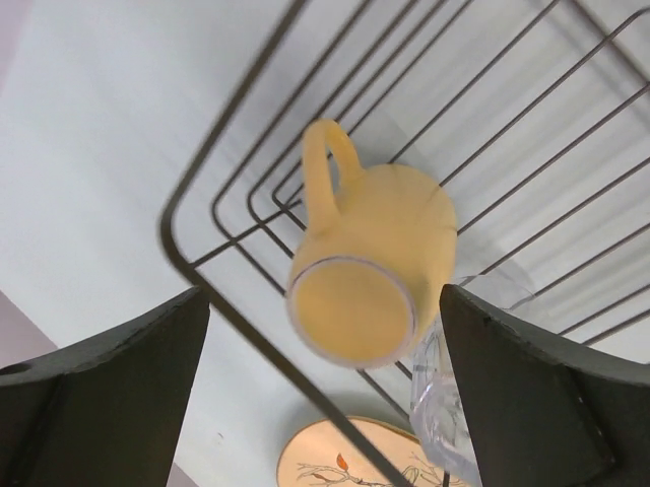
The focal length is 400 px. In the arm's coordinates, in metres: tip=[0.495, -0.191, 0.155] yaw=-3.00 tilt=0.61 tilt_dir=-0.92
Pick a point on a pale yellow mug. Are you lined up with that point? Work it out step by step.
Pale yellow mug: at (373, 264)
Going straight down, the gripper lands at: (333, 280)
Offset right in the image ≈ 0.017 m
Offset up in the image ≈ 0.010 m
Image right, in the arm's axes = (cos(yaw), sin(yaw)) = (cos(-3.00), sin(-3.00)) = (-0.990, -0.141)
Image up, in the arm's axes = (-sin(yaw), cos(yaw)) = (0.141, -0.990)
Move = offset right × image right + offset up × image up = 0.017 × (-0.990, -0.141) + 0.010 × (0.141, -0.990) = (-0.015, -0.012) m
Goal = tip + move = (0.495, -0.191) + (-0.015, -0.012) = (0.480, -0.203) m
Distance to move = √((-0.015)² + (-0.012)²) = 0.019 m
Lined up (within 0.02 m)? 0.019 < 0.02, so yes
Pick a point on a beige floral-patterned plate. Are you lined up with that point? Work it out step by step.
Beige floral-patterned plate: at (319, 457)
Going straight down, the gripper lands at: (333, 280)
Offset right in the image ≈ -0.056 m
Offset up in the image ≈ -0.252 m
Image right, in the arm's axes = (cos(yaw), sin(yaw)) = (cos(-3.00), sin(-3.00)) = (-0.990, -0.141)
Image up, in the arm's axes = (-sin(yaw), cos(yaw)) = (0.141, -0.990)
Move = offset right × image right + offset up × image up = -0.056 × (-0.990, -0.141) + (-0.252) × (0.141, -0.990) = (0.020, 0.257) m
Goal = tip + move = (0.495, -0.191) + (0.020, 0.257) = (0.515, 0.066) m
Distance to move = √(0.020² + 0.257²) = 0.258 m
Lined up (within 0.02 m)? 0.258 ≥ 0.02, so no
